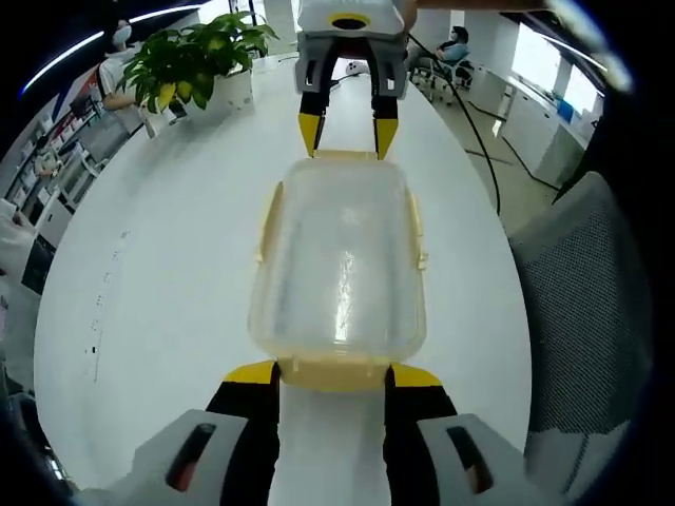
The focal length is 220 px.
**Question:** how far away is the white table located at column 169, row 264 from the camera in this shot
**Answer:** 9.2 inches, roughly.

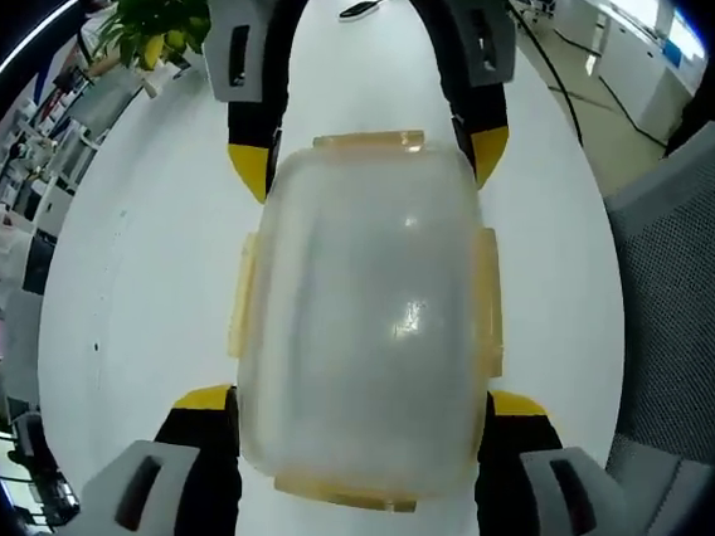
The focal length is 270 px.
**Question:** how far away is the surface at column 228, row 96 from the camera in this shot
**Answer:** 3.3 inches, roughly.

